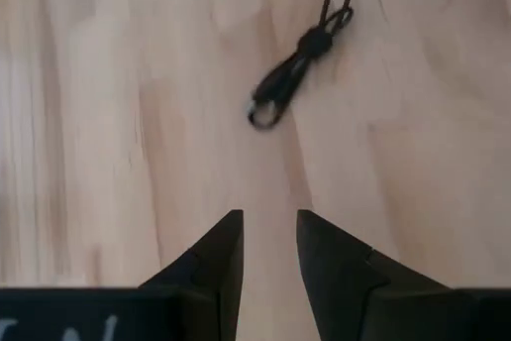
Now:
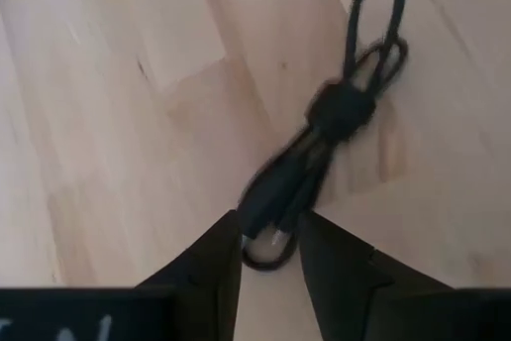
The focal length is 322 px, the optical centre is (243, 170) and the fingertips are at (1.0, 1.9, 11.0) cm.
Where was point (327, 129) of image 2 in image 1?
[305, 52]
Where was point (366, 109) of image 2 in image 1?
[328, 42]
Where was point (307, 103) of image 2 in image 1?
[298, 38]
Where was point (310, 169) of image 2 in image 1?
[294, 75]
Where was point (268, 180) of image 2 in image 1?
[271, 78]
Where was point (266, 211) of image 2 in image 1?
[268, 94]
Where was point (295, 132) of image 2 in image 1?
[290, 53]
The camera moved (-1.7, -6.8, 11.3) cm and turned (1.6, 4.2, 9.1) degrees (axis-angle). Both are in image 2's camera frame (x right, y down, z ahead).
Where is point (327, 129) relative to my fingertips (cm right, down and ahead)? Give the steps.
In image 1: (305, 52)
Lens distortion: small
With the camera's turn undone = (305, 52) rotated by (-1.6, -4.2, -9.1) degrees = (262, 57)
Shift in y = 57 - 129 = -72 px
Pixels from centre = 57 - 170 = -113 px
Depth = (focal length * move down - pixels from centre * move ahead) / shift = (322 * (-6.8) - (-113) * 11.3) / (-72) = (-2189.6 - (-1276.9)) / (-72) = -912.7 / (-72) = 12.7 cm
Right of the camera = (x - centre x) * depth / focal length = (327 - 243) * 12.7 / 322 = 3.3 cm
Down from the camera = (y - centre y) * depth / focal length = (129 - 170) * 12.7 / 322 = -1.6 cm
Offset = (right, down, depth) - fingertips = (3.3, -1.6, 12.7) - (1.0, 1.9, 11.0) = (2.3, -3.5, 1.7) cm
Between the fingers? no
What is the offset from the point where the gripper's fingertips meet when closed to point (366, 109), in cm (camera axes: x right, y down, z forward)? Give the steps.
In image 1: (328, 42)
Lens distortion: small
With the camera's turn undone = (328, 42) rotated by (-1.6, -4.2, -9.1) degrees = (283, 44)
Shift in x = 283 - 366 = -83 px
Pixels from centre = 283 - 243 = 40 px
Depth = (focal length * move right - pixels from centre * move ahead) / shift = (322 * (-1.7) - 40 * 11.3) / (-83) = (-547.4 - 452) / (-83) = -999.4 / (-83) = 12.0 cm
Right of the camera = (x - centre x) * depth / focal length = (366 - 243) * 12.0 / 322 = 4.6 cm
Down from the camera = (y - centre y) * depth / focal length = (109 - 170) * 12.0 / 322 = -2.3 cm
Offset = (right, down, depth) - fingertips = (4.6, -2.3, 12.0) - (1.0, 1.9, 11.0) = (3.6, -4.2, 1.0) cm
Between the fingers? no
